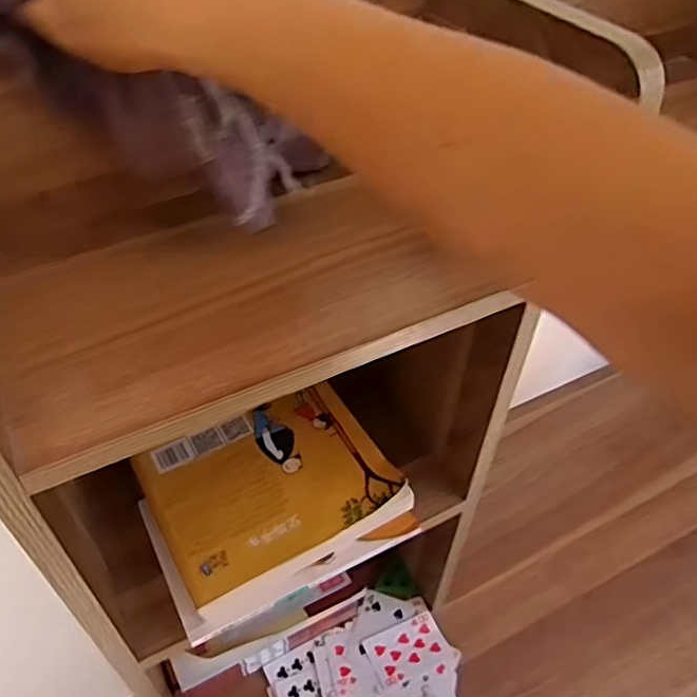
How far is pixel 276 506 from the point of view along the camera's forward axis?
50.0 cm

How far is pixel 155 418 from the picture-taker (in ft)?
0.978

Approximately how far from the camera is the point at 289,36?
232 millimetres

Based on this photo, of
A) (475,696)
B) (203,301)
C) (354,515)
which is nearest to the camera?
(203,301)

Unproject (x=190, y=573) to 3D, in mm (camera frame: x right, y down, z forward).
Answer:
(-118, 169, 459)

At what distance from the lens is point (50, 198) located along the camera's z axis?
392 mm

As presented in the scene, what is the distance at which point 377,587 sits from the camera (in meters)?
0.720

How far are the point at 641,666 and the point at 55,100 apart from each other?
74.5 centimetres

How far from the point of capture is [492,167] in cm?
22.9

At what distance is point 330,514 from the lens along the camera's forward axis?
49.8 centimetres

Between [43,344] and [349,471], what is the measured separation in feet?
0.907

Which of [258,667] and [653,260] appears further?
[258,667]

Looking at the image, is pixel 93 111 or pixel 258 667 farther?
pixel 258 667

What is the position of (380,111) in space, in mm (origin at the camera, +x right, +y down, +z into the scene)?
(11, -85, 233)

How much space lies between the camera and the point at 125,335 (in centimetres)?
34.5

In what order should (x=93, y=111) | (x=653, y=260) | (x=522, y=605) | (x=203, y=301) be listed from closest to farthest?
(x=653, y=260) < (x=93, y=111) < (x=203, y=301) < (x=522, y=605)

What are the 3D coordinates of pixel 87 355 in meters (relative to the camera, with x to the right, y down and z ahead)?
(-0.139, 0.004, 0.330)

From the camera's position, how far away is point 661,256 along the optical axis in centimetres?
21.0

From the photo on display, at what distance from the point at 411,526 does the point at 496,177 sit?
0.349 meters

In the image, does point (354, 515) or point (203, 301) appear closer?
point (203, 301)

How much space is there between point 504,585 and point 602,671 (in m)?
0.128

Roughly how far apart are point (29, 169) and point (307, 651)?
0.547 m

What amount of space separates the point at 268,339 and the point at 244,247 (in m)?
0.079
